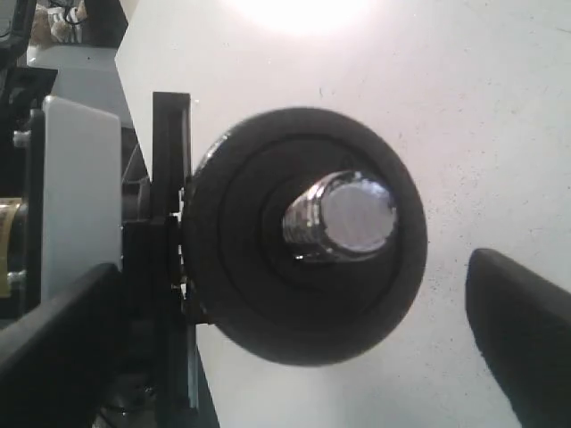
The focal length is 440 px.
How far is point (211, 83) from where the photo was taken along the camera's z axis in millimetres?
594

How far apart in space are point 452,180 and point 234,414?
291 mm

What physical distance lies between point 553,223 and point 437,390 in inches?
4.84

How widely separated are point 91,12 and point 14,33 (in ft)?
0.790

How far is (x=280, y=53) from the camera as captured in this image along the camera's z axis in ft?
1.581

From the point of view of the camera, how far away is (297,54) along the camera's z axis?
45.7cm

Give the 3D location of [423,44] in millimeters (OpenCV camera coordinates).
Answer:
(106, -116, 339)

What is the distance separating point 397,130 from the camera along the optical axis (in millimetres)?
340

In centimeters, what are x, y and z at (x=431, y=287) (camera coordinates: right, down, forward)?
(9.8, 6.1, 29.4)

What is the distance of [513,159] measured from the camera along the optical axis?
27.1 cm

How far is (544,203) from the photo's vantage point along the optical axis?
0.253m

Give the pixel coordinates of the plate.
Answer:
[240, 268]

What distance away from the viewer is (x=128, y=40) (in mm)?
902

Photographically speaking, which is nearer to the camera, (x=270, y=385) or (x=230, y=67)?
(x=270, y=385)

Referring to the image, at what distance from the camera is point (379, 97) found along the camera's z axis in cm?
36.0

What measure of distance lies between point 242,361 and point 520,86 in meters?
0.328

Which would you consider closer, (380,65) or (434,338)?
(434,338)

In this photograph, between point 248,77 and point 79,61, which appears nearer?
point 248,77
